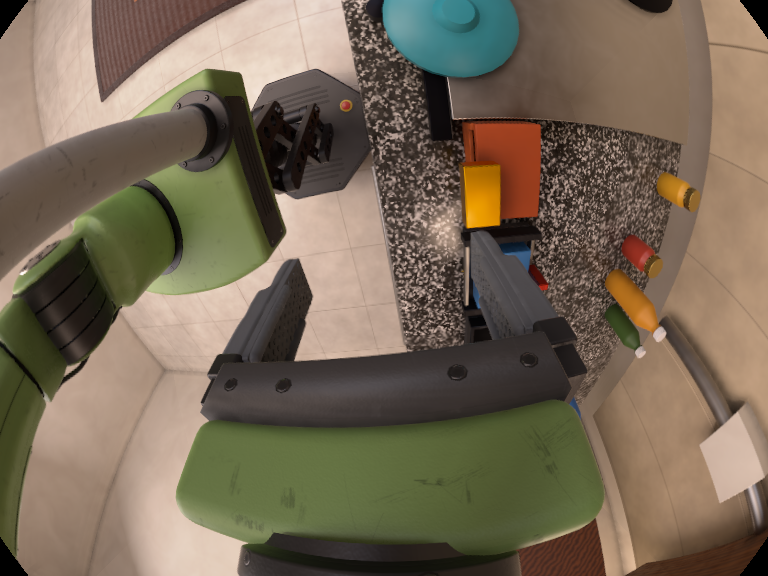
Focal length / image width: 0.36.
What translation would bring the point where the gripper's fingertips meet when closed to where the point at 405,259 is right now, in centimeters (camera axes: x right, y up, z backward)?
(3.7, 3.8, -33.5)

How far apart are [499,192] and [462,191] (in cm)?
4.9

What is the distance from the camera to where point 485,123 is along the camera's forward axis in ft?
0.965

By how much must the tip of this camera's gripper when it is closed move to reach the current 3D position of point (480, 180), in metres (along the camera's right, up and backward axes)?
(0.118, 0.121, -0.156)

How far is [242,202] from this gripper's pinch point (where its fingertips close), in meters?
0.202

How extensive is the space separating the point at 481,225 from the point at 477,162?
8.4 centimetres

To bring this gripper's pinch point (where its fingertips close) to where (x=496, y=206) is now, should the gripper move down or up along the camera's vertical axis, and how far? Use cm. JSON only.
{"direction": "up", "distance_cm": 9.4}

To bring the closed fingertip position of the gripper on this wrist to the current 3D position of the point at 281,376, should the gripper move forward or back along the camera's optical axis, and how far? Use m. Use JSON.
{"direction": "back", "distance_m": 0.086}

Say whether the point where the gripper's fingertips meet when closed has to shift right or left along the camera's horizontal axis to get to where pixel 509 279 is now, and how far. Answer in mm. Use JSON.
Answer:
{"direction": "right", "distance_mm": 47}

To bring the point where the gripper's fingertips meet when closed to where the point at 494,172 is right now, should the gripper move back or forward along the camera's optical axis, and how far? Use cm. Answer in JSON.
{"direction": "forward", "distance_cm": 14.9}

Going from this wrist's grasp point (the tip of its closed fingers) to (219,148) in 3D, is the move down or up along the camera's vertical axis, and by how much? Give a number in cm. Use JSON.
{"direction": "up", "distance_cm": 12.6}

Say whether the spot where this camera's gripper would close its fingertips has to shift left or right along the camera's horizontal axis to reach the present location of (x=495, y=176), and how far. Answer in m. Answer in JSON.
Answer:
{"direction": "right", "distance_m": 0.137}

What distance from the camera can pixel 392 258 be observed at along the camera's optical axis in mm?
487

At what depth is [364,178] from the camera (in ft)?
4.203

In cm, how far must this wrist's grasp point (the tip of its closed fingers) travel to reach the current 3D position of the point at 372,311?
164.7

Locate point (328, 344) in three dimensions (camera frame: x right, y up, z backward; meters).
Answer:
(-0.413, -0.420, -1.995)

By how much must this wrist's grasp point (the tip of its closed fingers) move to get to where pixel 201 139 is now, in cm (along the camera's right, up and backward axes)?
(-17.0, 12.5, -3.7)

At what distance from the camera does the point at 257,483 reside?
4.2 cm

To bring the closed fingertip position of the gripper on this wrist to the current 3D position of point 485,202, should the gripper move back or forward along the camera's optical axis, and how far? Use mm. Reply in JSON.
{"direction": "forward", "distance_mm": 173}
